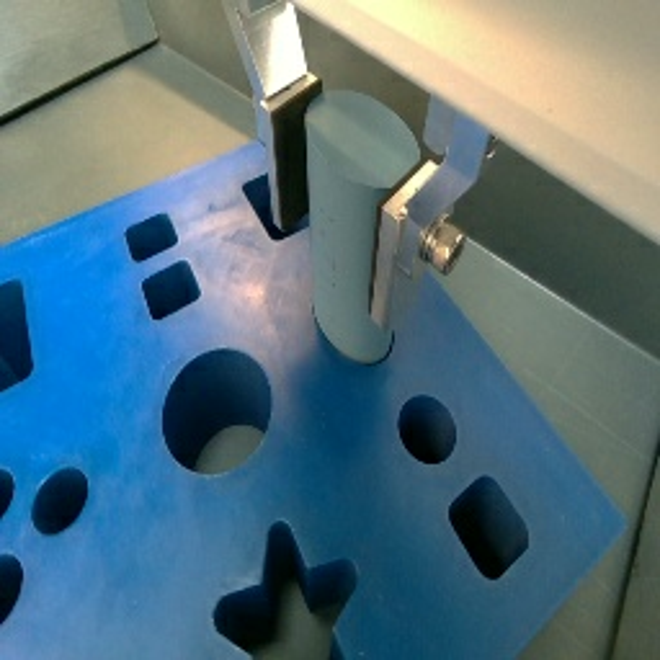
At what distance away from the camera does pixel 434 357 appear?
0.167m

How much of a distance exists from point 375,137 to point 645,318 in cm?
20.8

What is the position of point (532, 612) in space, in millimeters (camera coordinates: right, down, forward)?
(66, 67, 125)

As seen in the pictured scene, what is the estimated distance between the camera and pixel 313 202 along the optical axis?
0.134m

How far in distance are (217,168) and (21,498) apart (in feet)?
0.514

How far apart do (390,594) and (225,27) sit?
367 millimetres

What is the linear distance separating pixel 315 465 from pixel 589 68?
0.384ft

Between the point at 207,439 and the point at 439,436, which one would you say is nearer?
the point at 439,436

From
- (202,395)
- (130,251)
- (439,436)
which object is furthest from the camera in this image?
(130,251)

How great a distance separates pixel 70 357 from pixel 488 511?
7.05 inches

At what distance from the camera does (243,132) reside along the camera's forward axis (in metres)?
0.343

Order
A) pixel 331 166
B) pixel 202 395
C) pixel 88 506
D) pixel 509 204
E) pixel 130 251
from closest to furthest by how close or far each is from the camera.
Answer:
pixel 331 166, pixel 88 506, pixel 202 395, pixel 130 251, pixel 509 204

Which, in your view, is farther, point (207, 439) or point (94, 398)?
point (207, 439)

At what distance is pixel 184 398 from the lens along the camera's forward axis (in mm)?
178

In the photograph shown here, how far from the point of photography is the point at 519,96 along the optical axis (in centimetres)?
6.7

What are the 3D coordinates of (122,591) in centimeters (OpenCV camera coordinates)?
(-6.4, 6.3, 12.8)

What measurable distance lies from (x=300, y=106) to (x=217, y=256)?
8.9cm

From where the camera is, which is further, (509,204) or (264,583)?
(509,204)

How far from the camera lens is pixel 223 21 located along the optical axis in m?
0.356

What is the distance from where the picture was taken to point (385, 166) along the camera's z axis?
0.118 meters

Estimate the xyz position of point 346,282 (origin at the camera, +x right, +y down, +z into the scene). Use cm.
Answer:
(0.8, -1.2, 14.0)

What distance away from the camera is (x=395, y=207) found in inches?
4.37

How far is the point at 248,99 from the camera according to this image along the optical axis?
0.368 m
